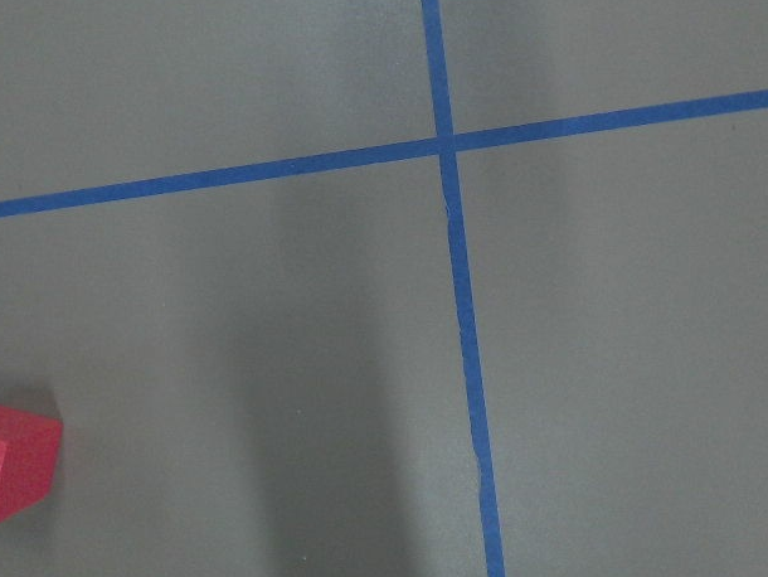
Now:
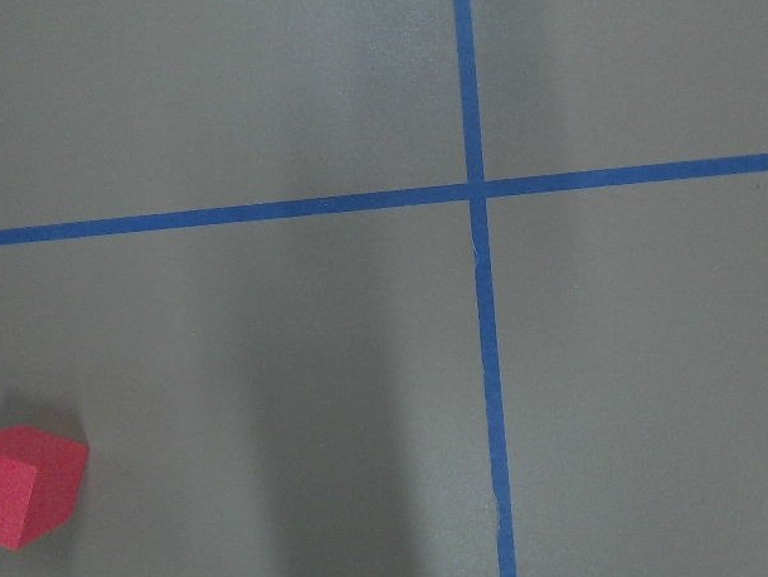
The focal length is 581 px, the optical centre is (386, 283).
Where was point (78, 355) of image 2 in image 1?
[48, 331]
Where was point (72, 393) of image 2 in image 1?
[43, 370]
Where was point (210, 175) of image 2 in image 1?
[174, 141]
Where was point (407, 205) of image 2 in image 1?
[376, 163]
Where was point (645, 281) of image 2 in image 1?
[621, 230]
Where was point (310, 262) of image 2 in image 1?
[279, 226]
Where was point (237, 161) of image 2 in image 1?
[201, 125]
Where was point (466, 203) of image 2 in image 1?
[436, 158]
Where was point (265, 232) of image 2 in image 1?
[232, 197]
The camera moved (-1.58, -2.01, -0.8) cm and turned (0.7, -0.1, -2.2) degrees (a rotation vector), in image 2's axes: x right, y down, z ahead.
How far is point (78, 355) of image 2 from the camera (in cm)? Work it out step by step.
In image 1: (48, 331)
Lens distortion: small
Without the rotation = (48, 331) rotated by (-0.7, 0.1, 2.2) degrees = (47, 325)
Shift in x = 47 - 78 = -31 px
Pixels from centre = 47 - 386 = -339 px
Depth = (focal length · move right - pixels from centre · move ahead) / shift = (581 · (-1.58) - (-339) · (-0.8)) / (-31) = (-917.98 - 271.2) / (-31) = -1189.18 / (-31) = 38.4 cm
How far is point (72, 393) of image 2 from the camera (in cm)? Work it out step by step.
In image 1: (43, 370)
Lens distortion: small
Without the rotation = (43, 370) rotated by (-0.7, 0.1, 2.2) degrees = (41, 364)
Shift in x = 41 - 72 = -31 px
Pixels from centre = 41 - 386 = -345 px
Depth = (focal length · move right - pixels from centre · move ahead) / shift = (581 · (-1.58) - (-345) · (-0.8)) / (-31) = (-917.98 - 276) / (-31) = -1193.98 / (-31) = 38.5 cm
